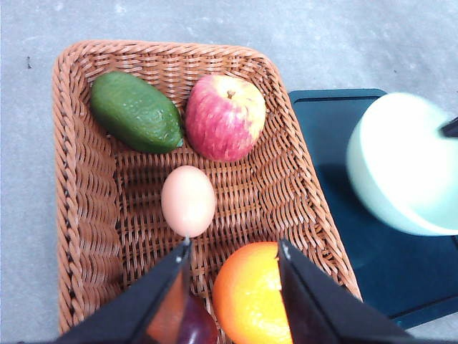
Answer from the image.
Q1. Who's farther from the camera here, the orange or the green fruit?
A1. That would be the green fruit.

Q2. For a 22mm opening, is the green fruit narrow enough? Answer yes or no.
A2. No

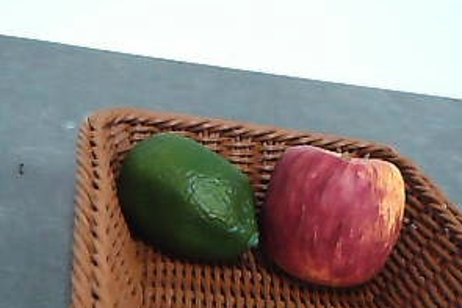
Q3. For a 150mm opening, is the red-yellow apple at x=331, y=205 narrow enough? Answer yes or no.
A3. Yes

